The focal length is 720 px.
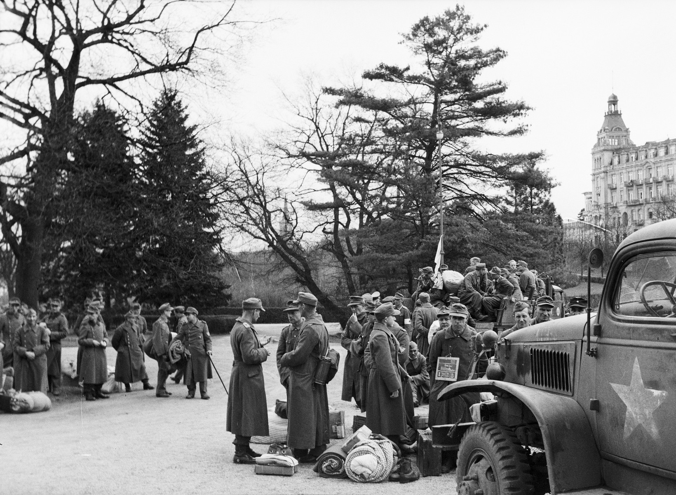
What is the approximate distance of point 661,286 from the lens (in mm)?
4215

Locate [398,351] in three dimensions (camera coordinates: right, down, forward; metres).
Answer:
(0.79, 1.35, 9.41)

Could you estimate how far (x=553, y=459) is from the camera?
445 centimetres

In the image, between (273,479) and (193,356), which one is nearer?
(273,479)

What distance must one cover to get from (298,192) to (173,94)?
14653mm

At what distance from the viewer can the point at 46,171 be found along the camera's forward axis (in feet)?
56.9

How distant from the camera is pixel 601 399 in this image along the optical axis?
450 cm

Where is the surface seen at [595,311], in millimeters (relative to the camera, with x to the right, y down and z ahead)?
(1929, 478, 5422)

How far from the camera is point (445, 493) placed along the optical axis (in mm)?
7074

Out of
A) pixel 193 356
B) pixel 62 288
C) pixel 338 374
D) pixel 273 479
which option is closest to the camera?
pixel 273 479

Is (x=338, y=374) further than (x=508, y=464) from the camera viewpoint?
Yes

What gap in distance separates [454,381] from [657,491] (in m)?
4.84

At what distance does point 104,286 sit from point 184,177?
6.22m

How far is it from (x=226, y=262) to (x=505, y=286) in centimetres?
1337

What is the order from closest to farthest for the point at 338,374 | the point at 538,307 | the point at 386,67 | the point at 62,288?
the point at 538,307, the point at 338,374, the point at 62,288, the point at 386,67

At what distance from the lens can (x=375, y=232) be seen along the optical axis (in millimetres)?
32281

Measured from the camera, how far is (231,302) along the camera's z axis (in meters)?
41.2

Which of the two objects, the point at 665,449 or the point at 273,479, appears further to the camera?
the point at 273,479

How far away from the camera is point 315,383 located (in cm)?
853

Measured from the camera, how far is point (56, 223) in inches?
701

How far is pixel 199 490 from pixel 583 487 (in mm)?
4178

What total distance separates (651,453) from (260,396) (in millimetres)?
5298

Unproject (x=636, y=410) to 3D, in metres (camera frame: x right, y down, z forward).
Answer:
(1.74, 0.95, 4.20)
